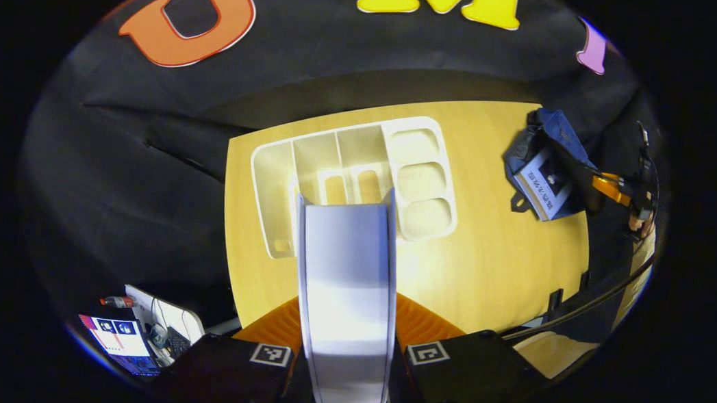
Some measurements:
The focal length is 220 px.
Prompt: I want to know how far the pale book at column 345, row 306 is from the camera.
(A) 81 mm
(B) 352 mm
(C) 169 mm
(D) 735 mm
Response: A

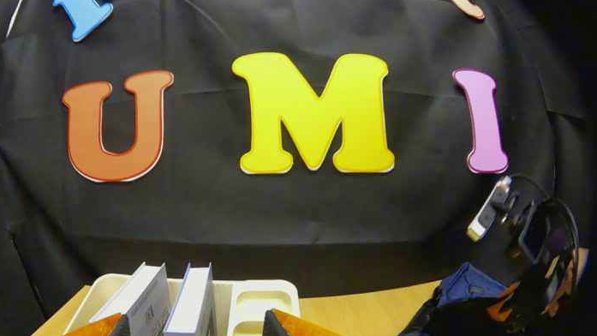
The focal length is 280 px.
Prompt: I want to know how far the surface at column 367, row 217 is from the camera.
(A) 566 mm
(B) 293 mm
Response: A

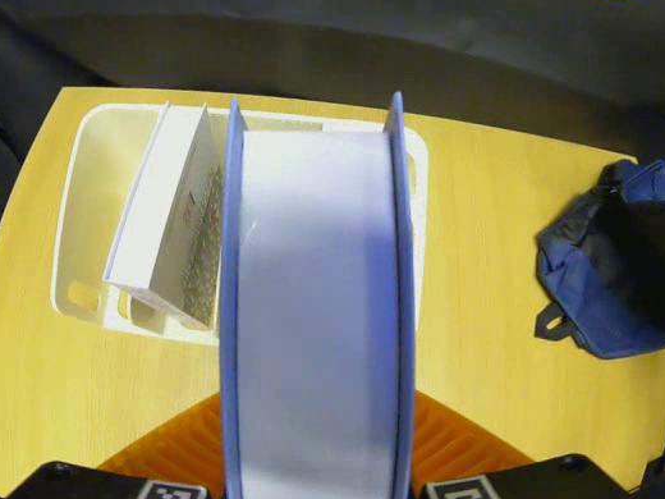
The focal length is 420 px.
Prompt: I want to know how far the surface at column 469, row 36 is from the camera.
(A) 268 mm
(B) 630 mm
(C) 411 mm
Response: C

